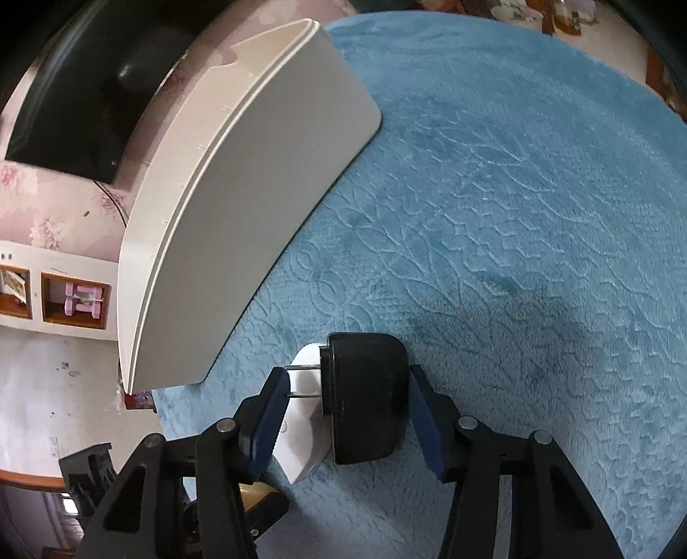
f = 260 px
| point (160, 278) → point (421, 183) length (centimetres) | 14.5 |
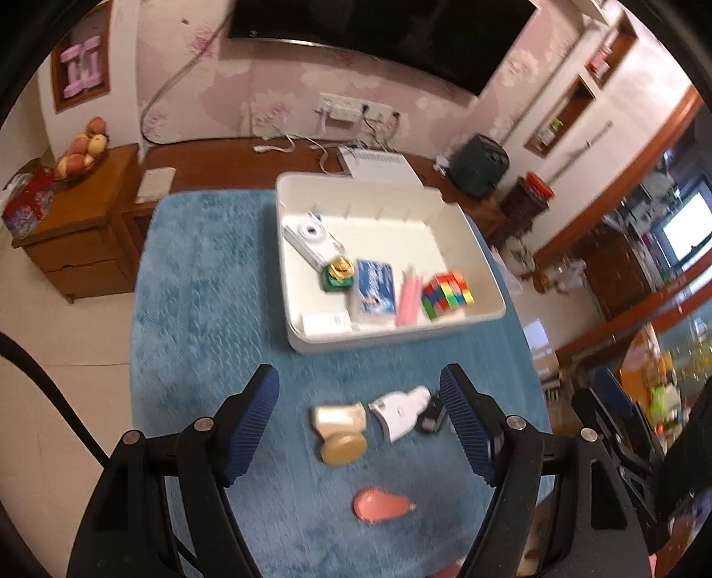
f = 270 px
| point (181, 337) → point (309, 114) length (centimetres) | 95.4 |
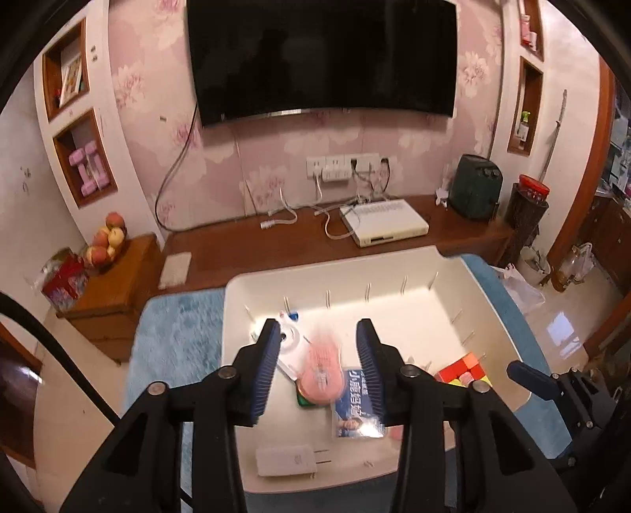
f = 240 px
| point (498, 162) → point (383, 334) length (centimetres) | 133.7 |
